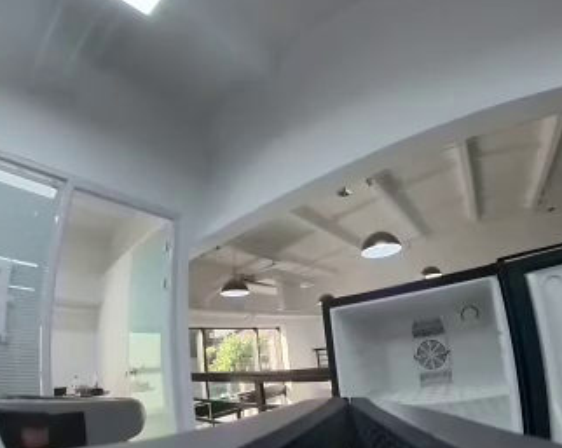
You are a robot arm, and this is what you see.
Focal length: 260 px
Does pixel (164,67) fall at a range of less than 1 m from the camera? Nope
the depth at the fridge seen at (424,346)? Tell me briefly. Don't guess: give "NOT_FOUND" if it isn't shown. It's about 0.6 m away.
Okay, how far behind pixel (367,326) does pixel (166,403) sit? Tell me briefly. The gap is 1.1 m.
